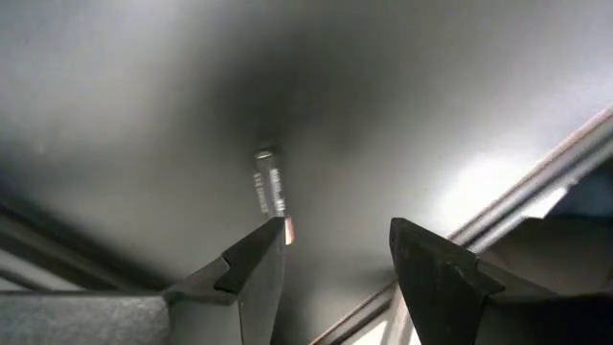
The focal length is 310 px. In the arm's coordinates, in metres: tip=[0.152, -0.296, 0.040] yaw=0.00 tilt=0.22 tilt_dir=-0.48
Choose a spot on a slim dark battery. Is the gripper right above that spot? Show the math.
Slim dark battery: pixel (270, 193)
Where the gripper would land: (310, 171)
Offset right in the picture ≈ -0.020 m
Offset up in the picture ≈ -0.010 m
Picture right, in the arm's axes = (cos(yaw), sin(yaw)) = (cos(0.00), sin(0.00)) = (1.000, 0.000)
Picture up, in the arm's axes = (-sin(yaw), cos(yaw)) = (0.000, 1.000)
Move = offset right × picture right + offset up × picture up = -0.020 × (1.000, 0.000) + (-0.010) × (0.000, 1.000) = (-0.020, -0.010) m
New position = tip + move = (0.152, -0.296) + (-0.020, -0.010) = (0.132, -0.306) m
Length of the move = √((-0.020)² + (-0.010)²) = 0.022 m
Lined up (within 0.02 m)? 0.022 ≥ 0.02, so no
